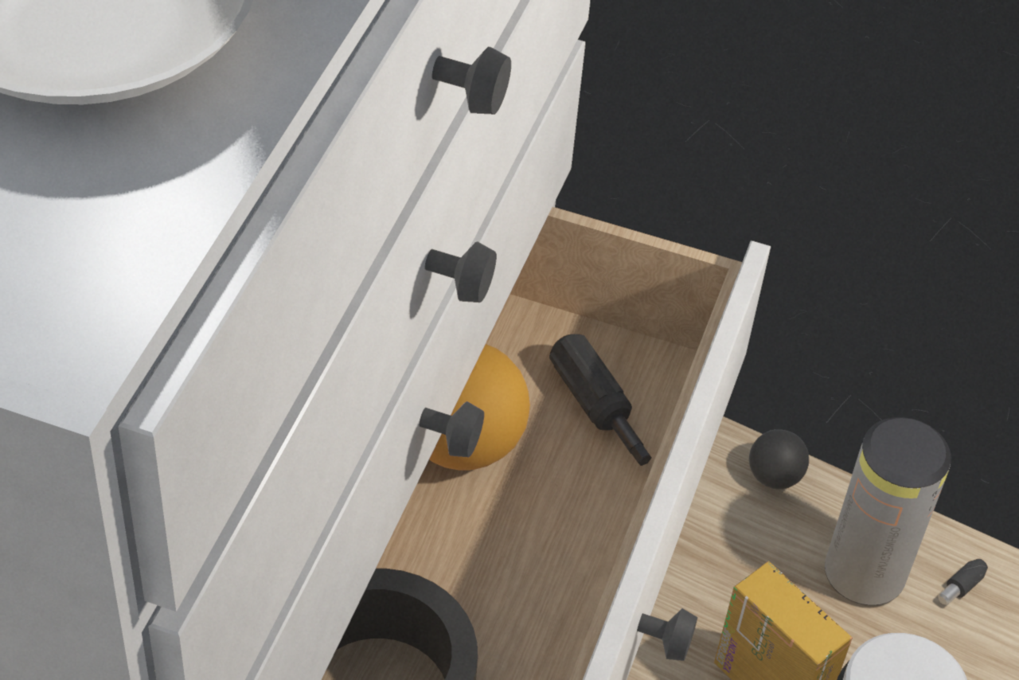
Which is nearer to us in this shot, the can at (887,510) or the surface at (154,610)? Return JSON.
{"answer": "surface at (154,610)"}
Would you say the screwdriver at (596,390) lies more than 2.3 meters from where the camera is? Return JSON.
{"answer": false}
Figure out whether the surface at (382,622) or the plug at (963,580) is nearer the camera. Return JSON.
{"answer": "surface at (382,622)"}
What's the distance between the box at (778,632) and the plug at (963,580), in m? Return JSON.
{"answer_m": 0.177}
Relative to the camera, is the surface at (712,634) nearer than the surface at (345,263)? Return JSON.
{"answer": false}
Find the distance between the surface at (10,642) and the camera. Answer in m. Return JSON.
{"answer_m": 0.687}
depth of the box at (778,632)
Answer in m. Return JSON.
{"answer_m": 1.126}
